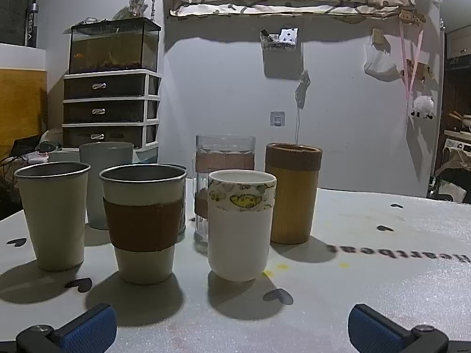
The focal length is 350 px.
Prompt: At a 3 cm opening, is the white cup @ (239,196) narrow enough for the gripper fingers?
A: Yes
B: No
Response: B

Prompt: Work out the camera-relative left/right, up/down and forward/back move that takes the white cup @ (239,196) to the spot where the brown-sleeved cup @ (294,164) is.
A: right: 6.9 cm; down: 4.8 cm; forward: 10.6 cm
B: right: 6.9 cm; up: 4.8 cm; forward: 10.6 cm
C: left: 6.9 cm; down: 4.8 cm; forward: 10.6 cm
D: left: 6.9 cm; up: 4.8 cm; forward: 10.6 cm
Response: B

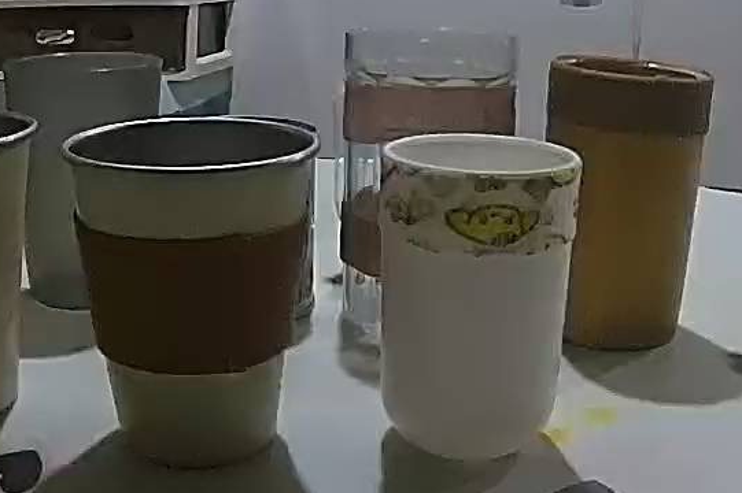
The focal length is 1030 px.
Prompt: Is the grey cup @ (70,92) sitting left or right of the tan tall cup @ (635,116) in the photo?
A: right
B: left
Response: B

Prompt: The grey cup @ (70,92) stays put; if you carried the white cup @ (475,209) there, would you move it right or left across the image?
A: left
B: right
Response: A

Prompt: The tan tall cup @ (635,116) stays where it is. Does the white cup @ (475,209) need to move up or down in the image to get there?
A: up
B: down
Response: A

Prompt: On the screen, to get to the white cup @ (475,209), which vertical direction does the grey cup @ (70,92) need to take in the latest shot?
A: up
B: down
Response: B

